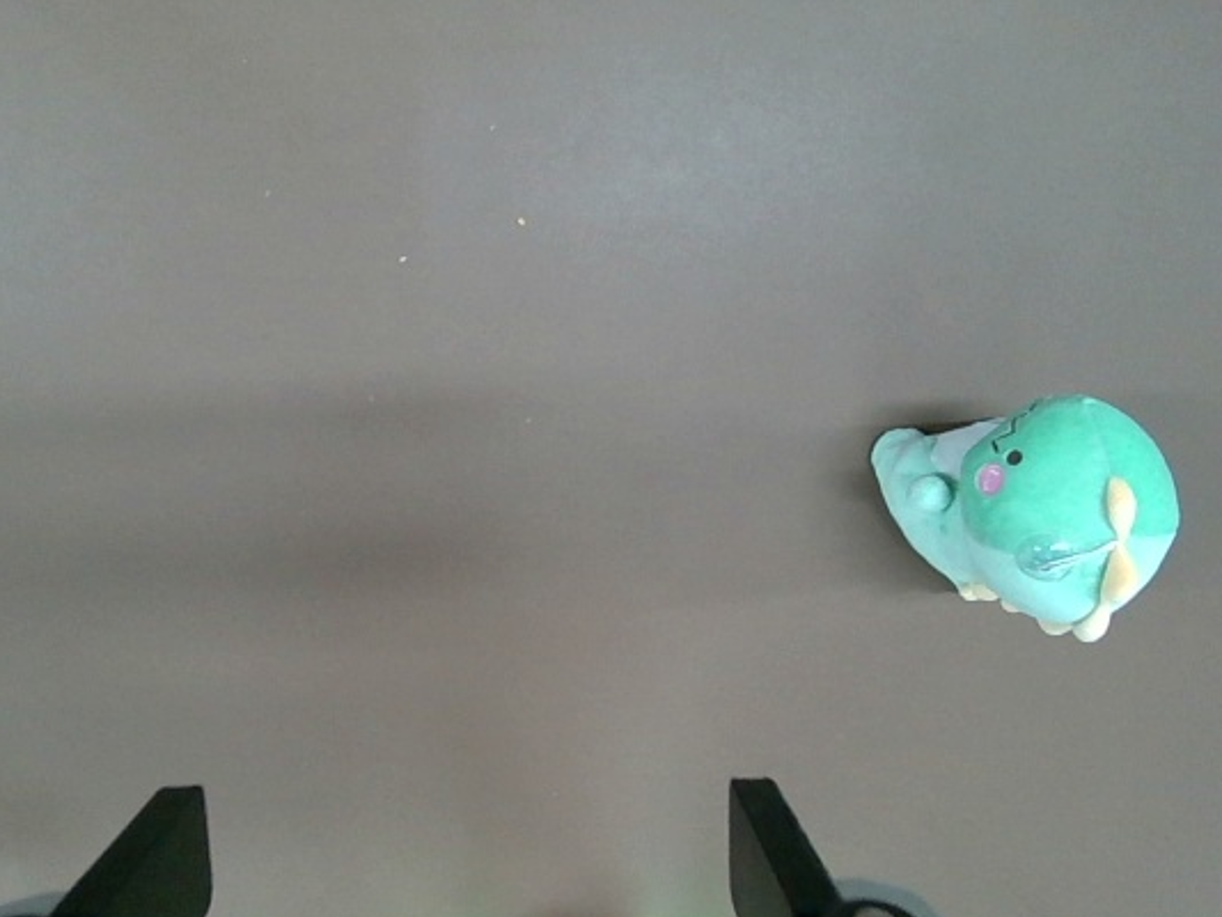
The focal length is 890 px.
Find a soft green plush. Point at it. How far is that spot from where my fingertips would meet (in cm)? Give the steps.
Where the fingertips would meet: pixel (470, 798), depth: about 16.4 cm
Soft green plush: pixel (1044, 507), depth: about 45.6 cm
Forward = object depth - fingertip depth = 45.6 - 16.4 = 29.2 cm
Right of the fingertips: about 27.8 cm
Down from the fingertips: about -4.3 cm
Distance = sqrt(forward^2 + right^2 + down^2) = sqrt(29.2^2 + 27.8^2 + (-4.3)^2) = 40.5 cm
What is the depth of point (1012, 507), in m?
0.468
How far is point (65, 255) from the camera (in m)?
0.597
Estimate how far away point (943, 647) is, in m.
0.652
